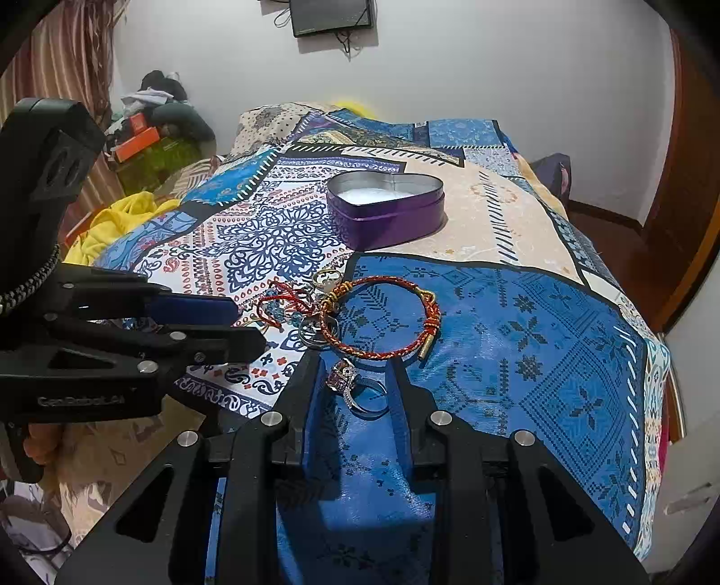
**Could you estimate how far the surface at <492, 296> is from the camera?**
5.4 inches.

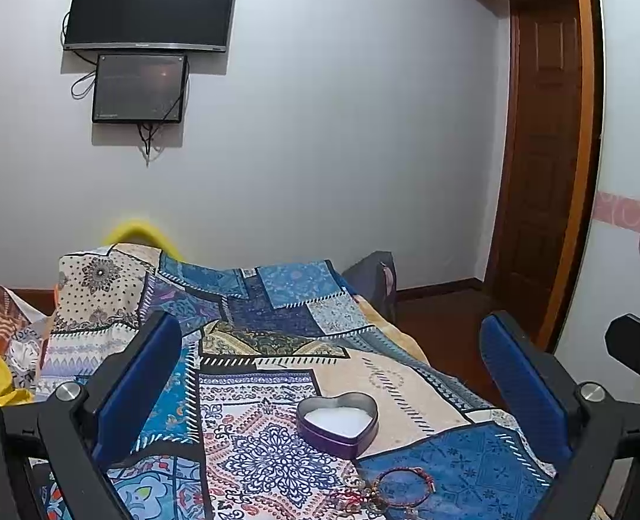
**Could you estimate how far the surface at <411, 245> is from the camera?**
81.3 inches.

